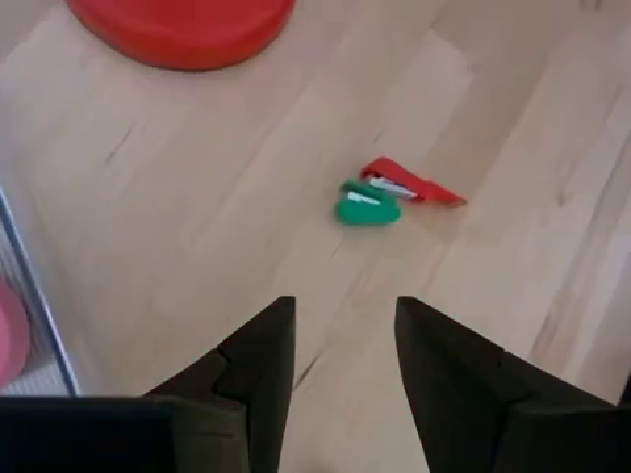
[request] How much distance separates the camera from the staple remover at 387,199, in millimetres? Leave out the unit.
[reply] 276
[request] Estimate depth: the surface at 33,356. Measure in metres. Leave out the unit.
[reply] 0.219
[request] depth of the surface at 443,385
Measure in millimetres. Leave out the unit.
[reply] 77
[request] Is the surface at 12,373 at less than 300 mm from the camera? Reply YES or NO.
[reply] YES.
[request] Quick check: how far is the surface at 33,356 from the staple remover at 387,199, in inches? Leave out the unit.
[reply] 8.7
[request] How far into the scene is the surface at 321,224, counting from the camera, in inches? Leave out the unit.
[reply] 10.8
